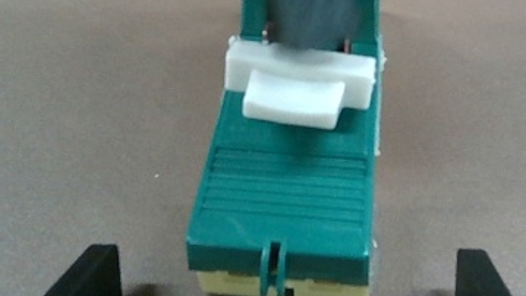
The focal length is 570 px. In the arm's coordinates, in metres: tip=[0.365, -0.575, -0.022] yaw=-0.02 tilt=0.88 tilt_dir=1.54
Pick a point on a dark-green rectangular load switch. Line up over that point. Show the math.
Dark-green rectangular load switch: at (287, 208)
Going straight down, the gripper lands at: (289, 281)
Gap right in the image: about 0.001 m
Gap up in the image: about 0.000 m
Image right, in the arm's axes = (cos(yaw), sin(yaw)) = (cos(-0.02), sin(-0.02)) = (1.000, -0.020)
Image up, in the arm's axes = (-sin(yaw), cos(yaw)) = (0.020, 1.000)
Move = gap right * image right + gap up * image up = 0.001 * (1.000, -0.020) + 0.000 * (0.020, 1.000) = (0.001, 0.000) m
Target = tip + move = (0.365, -0.575) + (0.001, 0.000) = (0.366, -0.575) m
Distance to move = sqrt(0.001^2 + 0.000^2) = 0.001 m
Lined up already (within 0.02 m)? 0.001 < 0.02, so yes
